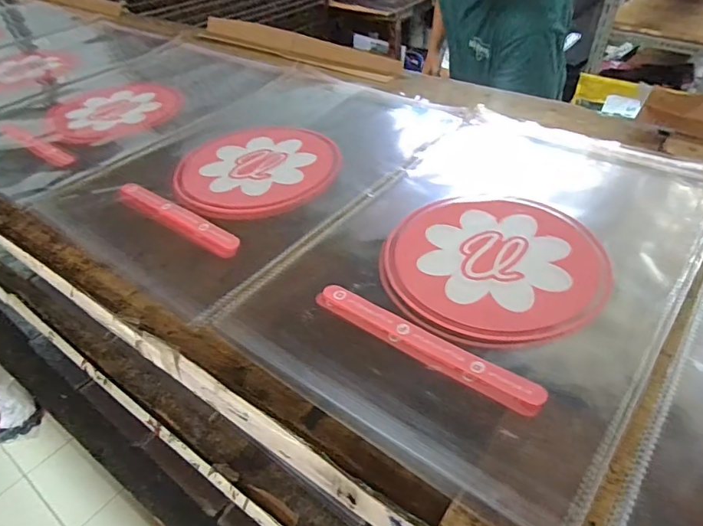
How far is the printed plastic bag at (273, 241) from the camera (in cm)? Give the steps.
Edge pixels: (38, 208), (454, 118)
Real size ≈ 43.0 cm
Size in pixels = √((454 − 38)² + (208 − 118)²) = 426 px
Focal length ≈ 470 px
Depth = focal length × real size ÷ size in pixels = 470 × 43.0 ÷ 426 = 47.4 cm
